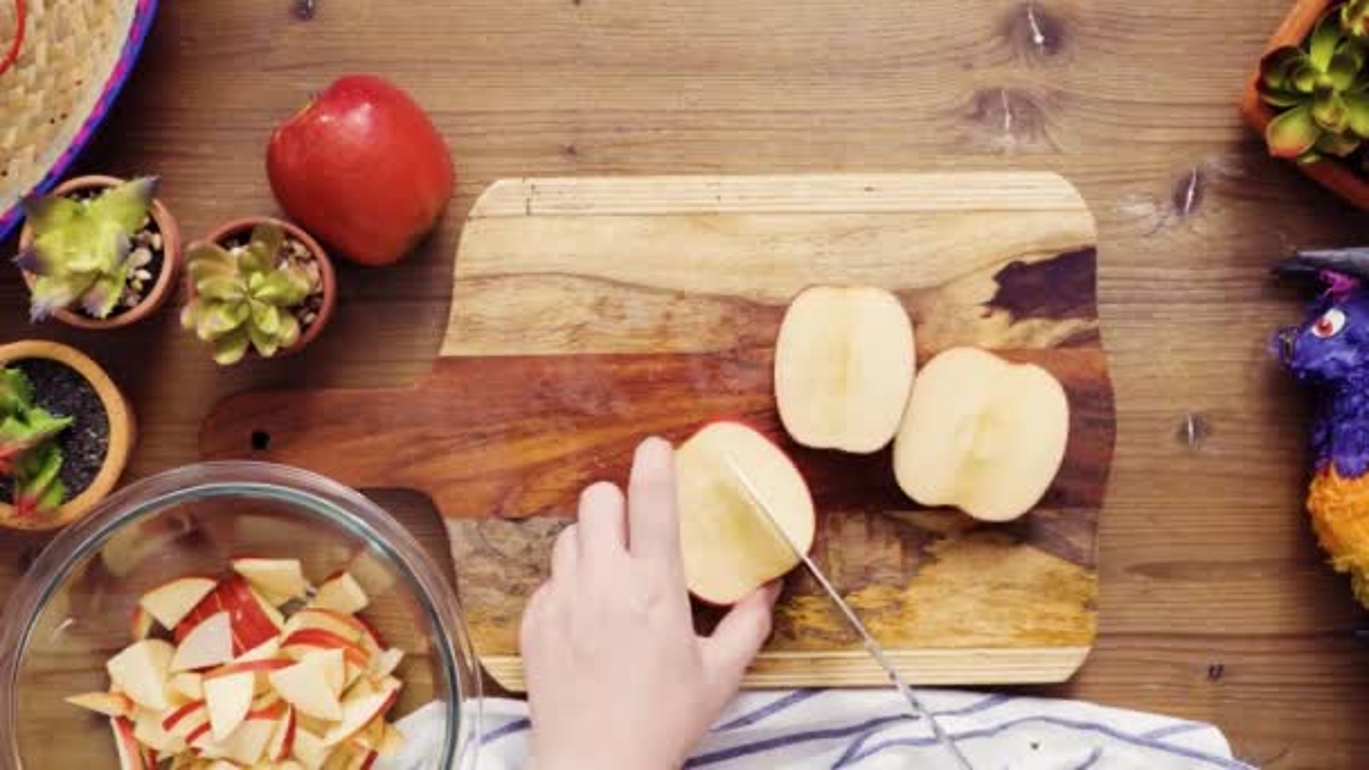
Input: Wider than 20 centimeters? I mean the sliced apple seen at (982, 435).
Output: no
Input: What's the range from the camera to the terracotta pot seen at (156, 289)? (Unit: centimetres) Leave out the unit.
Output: 90.2
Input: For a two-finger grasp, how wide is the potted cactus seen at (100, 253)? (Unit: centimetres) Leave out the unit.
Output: 6.9
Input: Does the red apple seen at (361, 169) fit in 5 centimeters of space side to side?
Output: no
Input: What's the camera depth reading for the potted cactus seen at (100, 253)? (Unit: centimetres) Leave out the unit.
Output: 86.5
